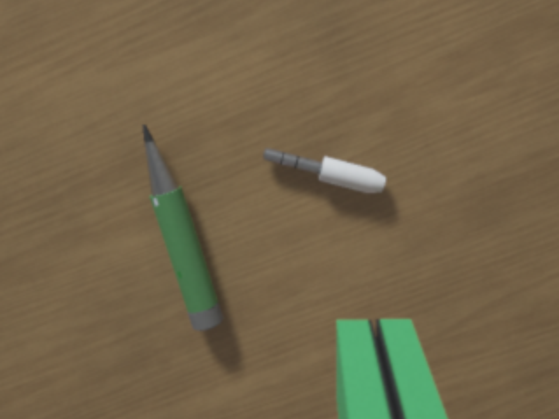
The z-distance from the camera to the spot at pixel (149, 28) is 13 inches.
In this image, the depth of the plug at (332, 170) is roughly 13 inches.
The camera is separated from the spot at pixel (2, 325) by 15 inches.
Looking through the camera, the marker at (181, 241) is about 13 inches away.
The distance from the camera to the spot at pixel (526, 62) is 13 inches.
